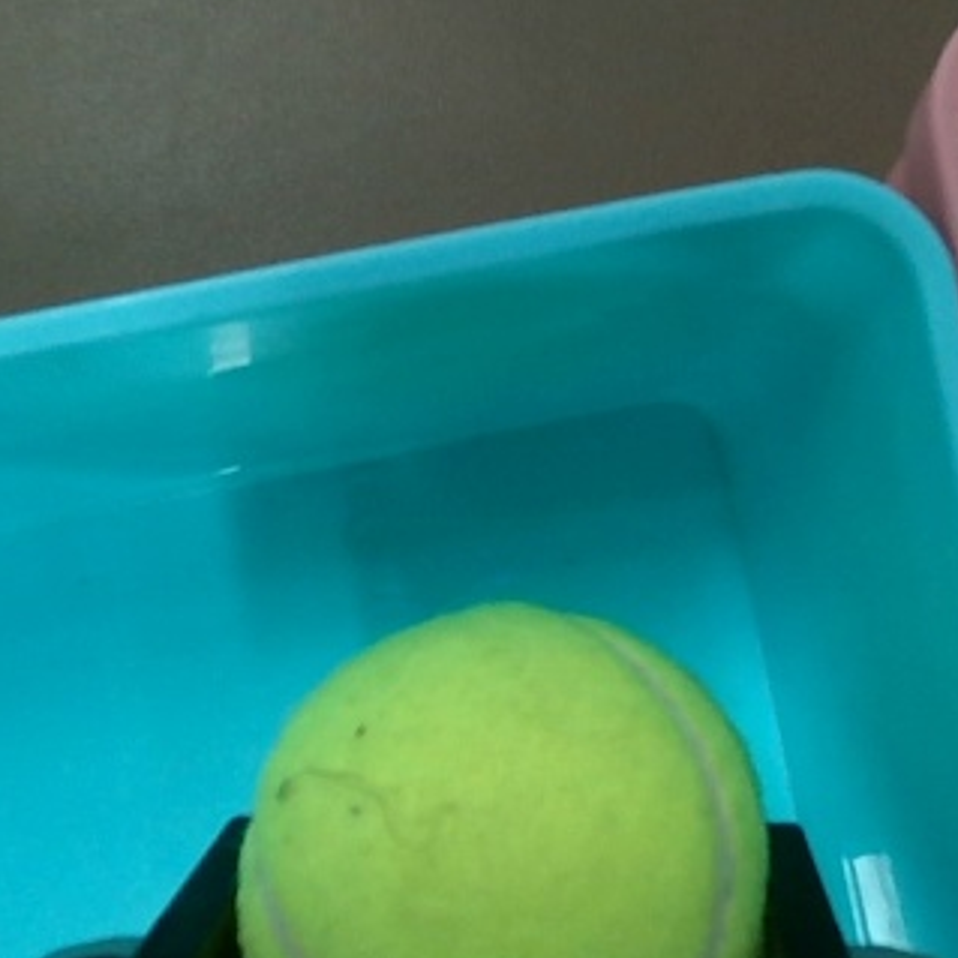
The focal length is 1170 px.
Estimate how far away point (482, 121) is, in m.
0.225
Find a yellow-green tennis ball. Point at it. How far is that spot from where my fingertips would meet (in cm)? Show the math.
Where the fingertips would meet: at (522, 878), depth ≈ 16.4 cm
Yellow-green tennis ball: at (503, 872), depth ≈ 12.5 cm
Ahead = object depth - fingertip depth = 12.5 - 16.4 = -3.9 cm
Right of the fingertips ≈ 0.1 cm
Down from the fingertips ≈ -1.5 cm
Straight-line distance = √(ahead² + right² + down²) = √((-3.9)² + 0.1² + (-1.5)²) = 4.2 cm
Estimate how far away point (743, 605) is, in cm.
21.9
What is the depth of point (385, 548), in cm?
21.7
